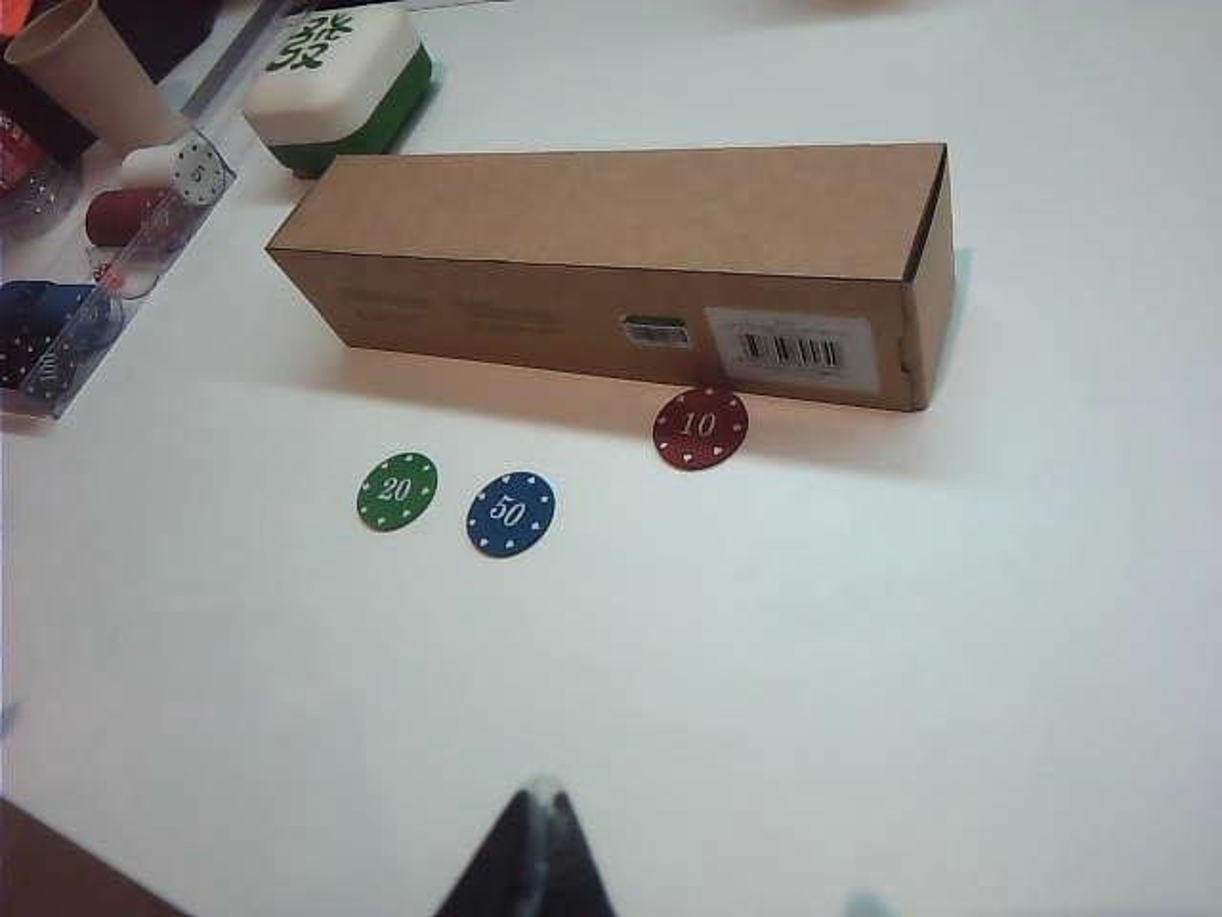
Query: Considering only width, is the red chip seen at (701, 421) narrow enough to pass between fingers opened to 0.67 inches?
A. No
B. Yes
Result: A.
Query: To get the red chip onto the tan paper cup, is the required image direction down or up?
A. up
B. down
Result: A.
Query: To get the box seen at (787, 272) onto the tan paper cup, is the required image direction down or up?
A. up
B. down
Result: A.
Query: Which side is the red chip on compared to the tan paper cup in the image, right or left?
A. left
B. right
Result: B.
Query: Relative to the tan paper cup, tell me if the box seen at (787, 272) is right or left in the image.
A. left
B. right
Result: B.
